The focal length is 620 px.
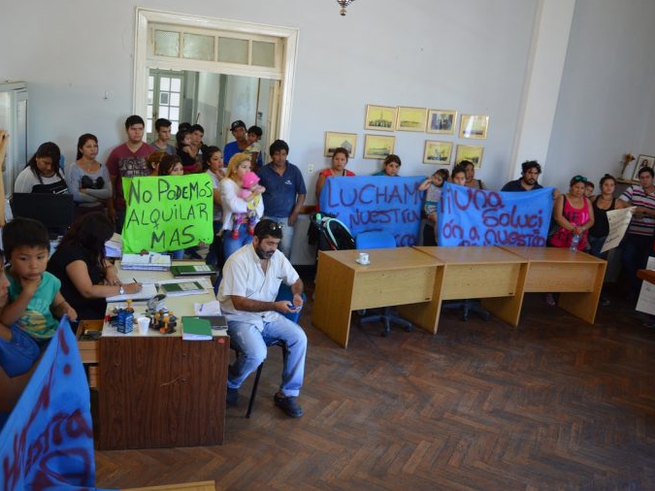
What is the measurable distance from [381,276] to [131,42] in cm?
349

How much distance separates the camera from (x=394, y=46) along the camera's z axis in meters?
7.33

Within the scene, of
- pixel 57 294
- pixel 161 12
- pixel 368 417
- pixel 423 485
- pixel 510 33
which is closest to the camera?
pixel 57 294

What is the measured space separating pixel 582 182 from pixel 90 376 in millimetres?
5783

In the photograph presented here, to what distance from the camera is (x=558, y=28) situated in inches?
305

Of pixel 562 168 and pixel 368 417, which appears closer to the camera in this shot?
pixel 368 417

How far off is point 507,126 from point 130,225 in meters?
5.28

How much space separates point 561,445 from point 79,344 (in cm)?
322

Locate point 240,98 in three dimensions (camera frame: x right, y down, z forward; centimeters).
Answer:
(-158, -266, 1121)

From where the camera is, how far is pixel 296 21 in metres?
6.86

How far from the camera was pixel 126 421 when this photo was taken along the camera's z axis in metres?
3.63

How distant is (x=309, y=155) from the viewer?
730cm

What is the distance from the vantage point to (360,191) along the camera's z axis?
23.4 ft

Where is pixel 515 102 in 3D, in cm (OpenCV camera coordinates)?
(242, -184, 805)

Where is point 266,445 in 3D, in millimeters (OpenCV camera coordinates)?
(-386, 1263, 3911)

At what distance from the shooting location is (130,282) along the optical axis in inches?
160

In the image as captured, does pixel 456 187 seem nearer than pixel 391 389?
No

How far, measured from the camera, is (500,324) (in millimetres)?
6588

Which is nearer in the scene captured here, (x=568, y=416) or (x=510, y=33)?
(x=568, y=416)

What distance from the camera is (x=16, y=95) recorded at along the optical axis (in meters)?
5.44

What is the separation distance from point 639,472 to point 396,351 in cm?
213

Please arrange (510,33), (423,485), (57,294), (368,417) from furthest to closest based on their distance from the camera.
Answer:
(510,33) → (368,417) → (423,485) → (57,294)

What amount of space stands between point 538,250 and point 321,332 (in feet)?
8.84
